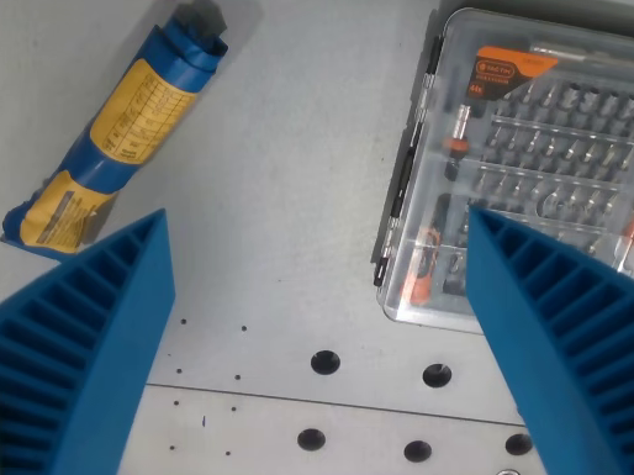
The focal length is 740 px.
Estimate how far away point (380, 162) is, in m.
0.407
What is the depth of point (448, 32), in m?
0.365
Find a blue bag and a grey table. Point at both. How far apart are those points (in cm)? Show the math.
Blue bag: pixel (125, 138), depth ≈ 36.3 cm
Grey table: pixel (296, 99), depth ≈ 39.0 cm
Difference across the image ≈ 8.6 cm
Depth difference = 39.0 - 36.3 = 2.7 cm
Distance = sqrt(difference across the image^2 + depth difference^2) = sqrt(8.6^2 + 2.7^2) = 9.0 cm
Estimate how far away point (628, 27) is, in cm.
37.7
